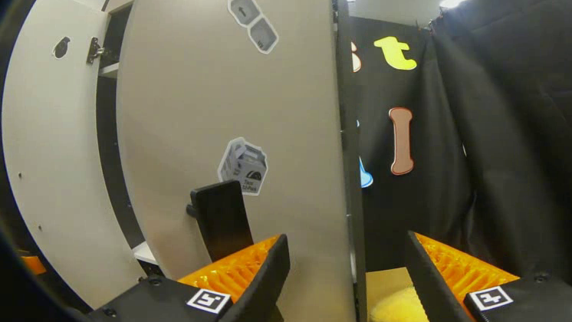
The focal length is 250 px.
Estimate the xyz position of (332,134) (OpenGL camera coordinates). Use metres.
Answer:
(0.056, 0.036, -0.292)

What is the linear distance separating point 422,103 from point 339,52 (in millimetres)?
1000

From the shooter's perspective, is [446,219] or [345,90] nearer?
[345,90]

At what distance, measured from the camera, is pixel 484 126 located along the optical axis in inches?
31.66

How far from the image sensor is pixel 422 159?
3.334 feet

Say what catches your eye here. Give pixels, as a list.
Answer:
- black handle (221, 220)

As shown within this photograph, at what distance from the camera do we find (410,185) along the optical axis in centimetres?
99.0

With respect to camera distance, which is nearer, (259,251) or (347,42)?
(259,251)

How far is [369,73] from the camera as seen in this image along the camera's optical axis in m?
0.998

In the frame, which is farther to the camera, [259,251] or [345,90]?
[345,90]

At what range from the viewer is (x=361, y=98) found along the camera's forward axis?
95.4 cm

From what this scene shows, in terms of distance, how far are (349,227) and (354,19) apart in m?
1.287

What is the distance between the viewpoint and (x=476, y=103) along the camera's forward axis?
0.842m

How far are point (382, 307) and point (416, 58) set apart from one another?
51.81 inches

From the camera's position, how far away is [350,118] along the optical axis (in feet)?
0.974

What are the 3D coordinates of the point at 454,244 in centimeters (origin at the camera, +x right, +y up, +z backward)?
(81.7, -52.3, -97.4)

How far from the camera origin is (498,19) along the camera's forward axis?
558 millimetres

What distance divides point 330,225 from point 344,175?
0.252 feet
